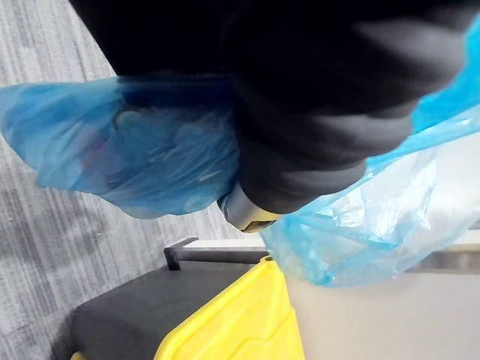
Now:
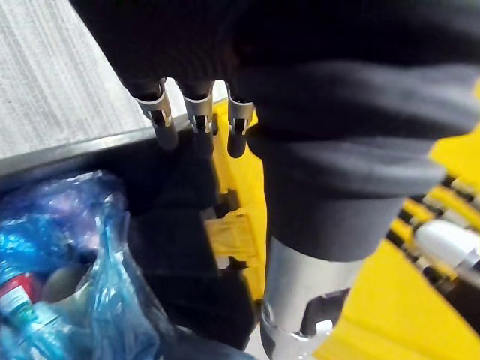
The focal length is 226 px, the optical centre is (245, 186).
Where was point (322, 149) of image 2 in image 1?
moved
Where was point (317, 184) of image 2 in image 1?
on the gripper
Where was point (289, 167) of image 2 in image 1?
on the gripper
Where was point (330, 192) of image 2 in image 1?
on the gripper
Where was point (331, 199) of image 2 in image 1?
on the gripper
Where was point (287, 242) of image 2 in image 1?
on the gripper
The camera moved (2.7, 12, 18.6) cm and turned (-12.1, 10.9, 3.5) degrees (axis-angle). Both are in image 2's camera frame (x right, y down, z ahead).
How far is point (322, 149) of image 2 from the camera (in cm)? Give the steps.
In image 1: it moved, so can't triangulate
Estimated depth ≈ 6.2 cm
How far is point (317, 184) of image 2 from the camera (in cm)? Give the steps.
In image 1: it moves with the camera, so can't triangulate
Estimated depth ≈ 6.6 cm
